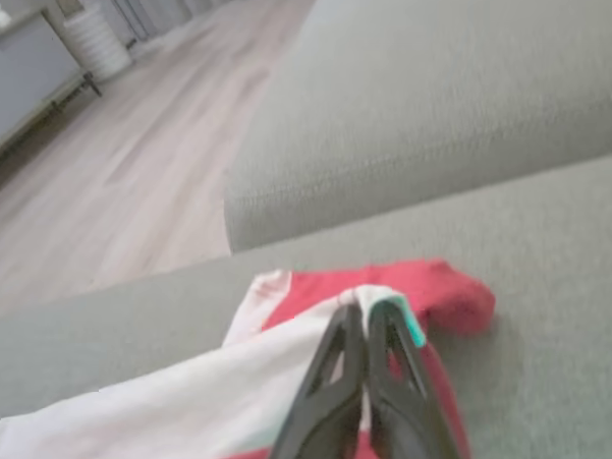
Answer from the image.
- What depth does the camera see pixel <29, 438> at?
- 8.0 inches
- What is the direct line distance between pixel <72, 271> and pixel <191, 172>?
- 16.5 inches
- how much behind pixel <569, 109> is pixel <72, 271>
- 39.2 inches
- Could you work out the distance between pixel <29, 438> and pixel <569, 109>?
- 15.6 inches
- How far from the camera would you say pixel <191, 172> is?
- 60.0 inches
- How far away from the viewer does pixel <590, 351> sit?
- 6.7 inches
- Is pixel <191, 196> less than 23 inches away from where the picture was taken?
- No
